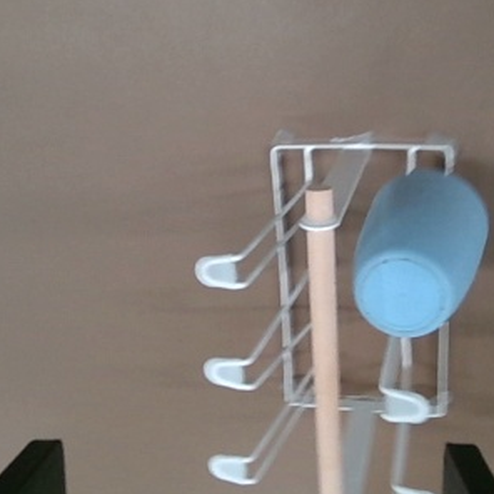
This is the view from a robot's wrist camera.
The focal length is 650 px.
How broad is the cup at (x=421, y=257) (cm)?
6.9

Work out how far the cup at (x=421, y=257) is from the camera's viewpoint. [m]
0.332

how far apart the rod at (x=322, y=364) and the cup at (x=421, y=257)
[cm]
7.8

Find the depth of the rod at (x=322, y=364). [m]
0.349

